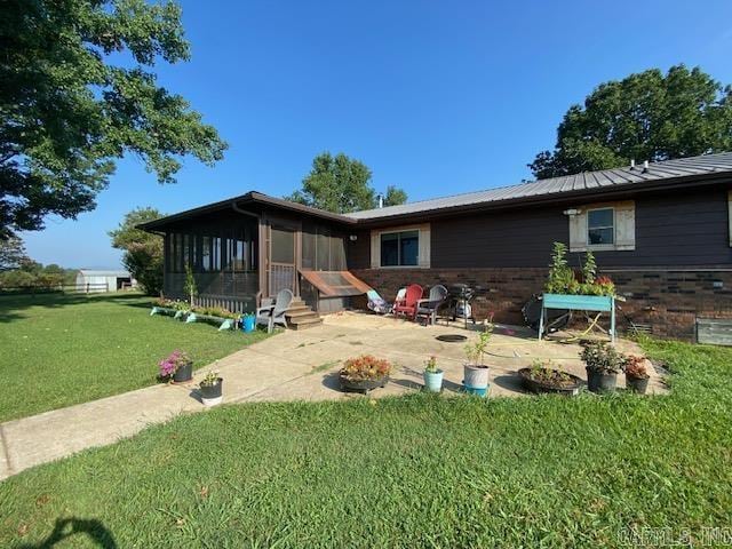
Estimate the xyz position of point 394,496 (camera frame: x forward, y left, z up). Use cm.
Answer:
(208, -18, -139)

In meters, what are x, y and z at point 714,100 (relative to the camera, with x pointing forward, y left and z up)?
(19.83, -20.78, 10.41)

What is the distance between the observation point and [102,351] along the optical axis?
19.5 feet

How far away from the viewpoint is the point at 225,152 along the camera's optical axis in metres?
13.8

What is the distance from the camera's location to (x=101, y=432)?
3.01 metres

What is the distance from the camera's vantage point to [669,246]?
22.5 feet

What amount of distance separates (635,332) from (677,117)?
21.0 metres

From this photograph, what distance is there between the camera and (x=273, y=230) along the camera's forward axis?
936 cm

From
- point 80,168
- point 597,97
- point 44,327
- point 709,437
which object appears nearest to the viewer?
point 709,437

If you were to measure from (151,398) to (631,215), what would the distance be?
30.8ft

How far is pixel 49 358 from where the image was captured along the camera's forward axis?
5.51 metres

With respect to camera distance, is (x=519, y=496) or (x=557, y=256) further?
(x=557, y=256)

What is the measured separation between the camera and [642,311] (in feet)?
22.6

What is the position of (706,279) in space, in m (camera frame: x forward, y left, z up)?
(6.26, -6.41, -0.10)

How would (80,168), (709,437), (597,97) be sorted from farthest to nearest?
(597,97)
(80,168)
(709,437)

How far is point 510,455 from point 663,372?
3564 millimetres

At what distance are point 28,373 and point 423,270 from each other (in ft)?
28.6

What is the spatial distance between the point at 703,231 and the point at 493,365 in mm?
5474

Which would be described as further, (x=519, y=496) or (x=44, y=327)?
(x=44, y=327)

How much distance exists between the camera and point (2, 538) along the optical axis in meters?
1.81

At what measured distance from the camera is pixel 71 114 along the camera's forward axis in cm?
940

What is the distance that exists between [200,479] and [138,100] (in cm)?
1328

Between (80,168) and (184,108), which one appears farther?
(80,168)
